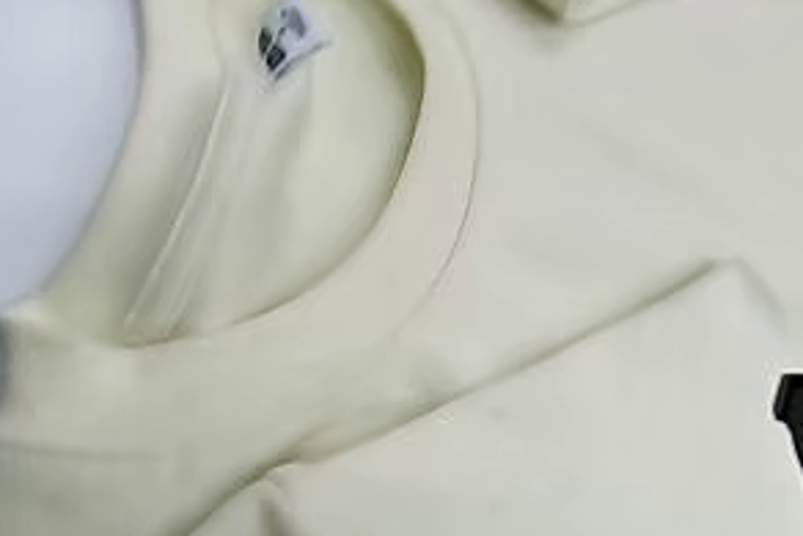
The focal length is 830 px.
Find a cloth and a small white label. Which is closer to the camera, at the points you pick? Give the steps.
Cloth: at (598, 86), depth: about 23.1 cm
Small white label: at (292, 37), depth: about 20.5 cm
Comparison: 20.5 < 23.1
Answer: small white label
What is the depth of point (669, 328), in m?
0.210
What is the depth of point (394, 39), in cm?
21.4
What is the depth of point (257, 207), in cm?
19.1
